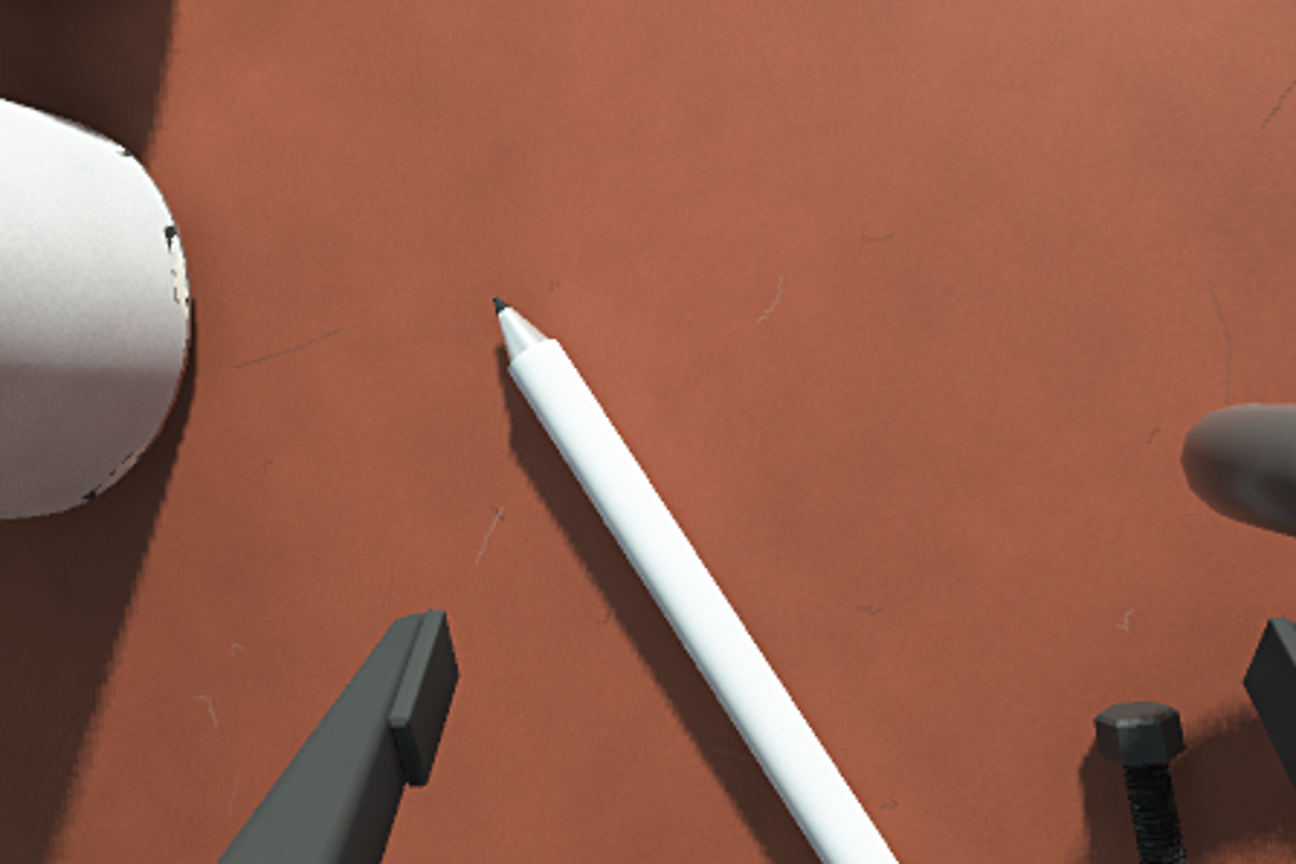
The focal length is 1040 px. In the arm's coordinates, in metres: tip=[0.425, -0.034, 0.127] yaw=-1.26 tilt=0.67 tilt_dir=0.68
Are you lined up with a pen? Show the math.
Pen: at (720, 648)
Going straight down, the gripper lands at: (904, 582)
Error right in the picture ≈ -0.025 m
Error up in the picture ≈ -0.010 m
Picture right, in the arm's axes = (cos(yaw), sin(yaw)) = (cos(-1.26), sin(-1.26)) = (0.306, -0.952)
Picture up, in the arm's axes = (-sin(yaw), cos(yaw)) = (0.952, 0.306)
Move = error right × picture right + error up × picture up = -0.025 × (0.306, -0.952) + (-0.010) × (0.952, 0.306) = (-0.017, 0.021) m
Goal = tip + move = (0.425, -0.034) + (-0.017, 0.021) = (0.408, -0.013) m
Distance to move = √((-0.017)² + 0.021²) = 0.027 m
Lined up (within 0.02 m)? 0.027 ≥ 0.02, so no
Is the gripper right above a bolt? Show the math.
Bolt: at (1152, 795)
Going straight down, the gripper lands at: (904, 582)
Error right in the picture ≈ 0.033 m
Error up in the picture ≈ -0.024 m
Picture right, in the arm's axes = (cos(yaw), sin(yaw)) = (cos(-1.26), sin(-1.26)) = (0.306, -0.952)
Picture up, in the arm's axes = (-sin(yaw), cos(yaw)) = (0.952, 0.306)
Move = error right × picture right + error up × picture up = 0.033 × (0.306, -0.952) + (-0.024) × (0.952, 0.306) = (-0.013, -0.039) m
Goal = tip + move = (0.425, -0.034) + (-0.013, -0.039) = (0.412, -0.073) m
Distance to move = √((-0.013)² + (-0.039)²) = 0.041 m
Lined up (within 0.02 m)? 0.041 ≥ 0.02, so no
